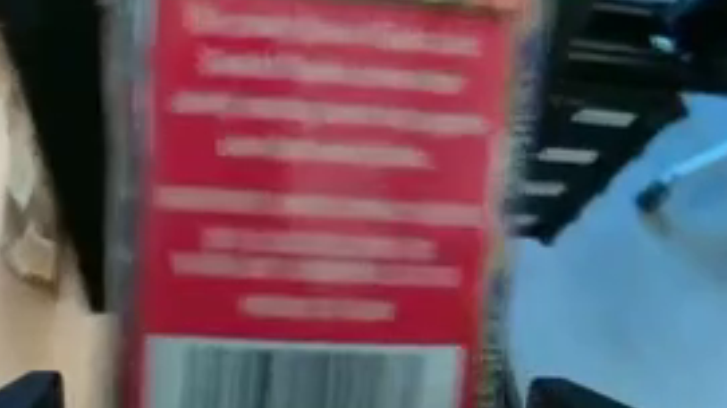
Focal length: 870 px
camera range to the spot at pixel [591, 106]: 0.67m.
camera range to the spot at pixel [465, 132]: 0.09m.
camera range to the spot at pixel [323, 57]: 0.08m.
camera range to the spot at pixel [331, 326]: 0.08m.
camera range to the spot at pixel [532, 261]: 1.70m.
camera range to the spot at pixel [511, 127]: 0.09m.
